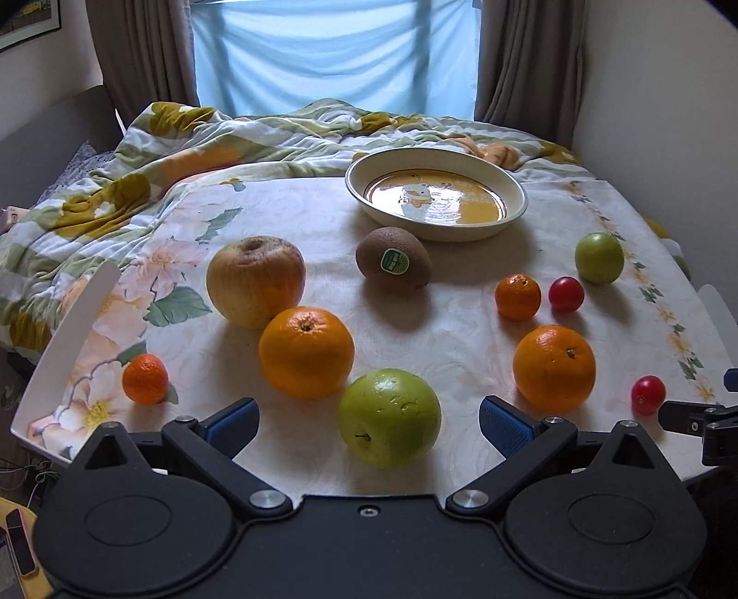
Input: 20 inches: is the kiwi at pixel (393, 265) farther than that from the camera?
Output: Nope
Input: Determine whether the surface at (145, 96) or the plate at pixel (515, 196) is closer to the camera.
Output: In the comparison between the surface at (145, 96) and the plate at pixel (515, 196), the closer to the camera is the plate at pixel (515, 196).
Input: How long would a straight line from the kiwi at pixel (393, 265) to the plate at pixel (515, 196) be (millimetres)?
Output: The kiwi at pixel (393, 265) and the plate at pixel (515, 196) sit about 198 millimetres from each other.
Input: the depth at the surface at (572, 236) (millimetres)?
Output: The surface at (572, 236) sits 338 millimetres from the camera.
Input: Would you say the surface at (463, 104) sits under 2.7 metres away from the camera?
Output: Yep
